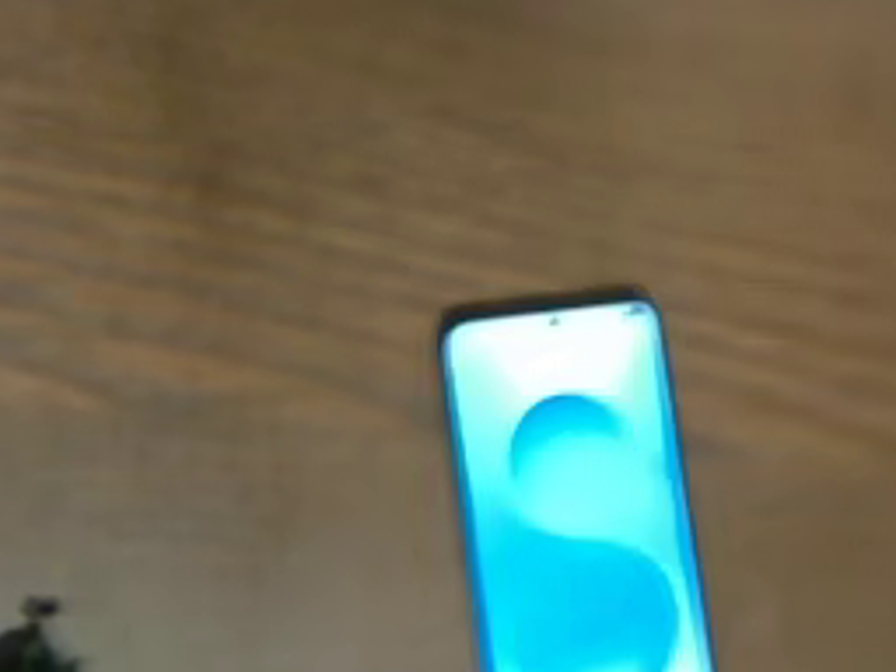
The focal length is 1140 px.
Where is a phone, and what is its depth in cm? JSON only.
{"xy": [558, 362], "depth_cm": 36.4}
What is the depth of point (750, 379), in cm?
39.6
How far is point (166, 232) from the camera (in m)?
0.338
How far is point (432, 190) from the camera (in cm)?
36.7
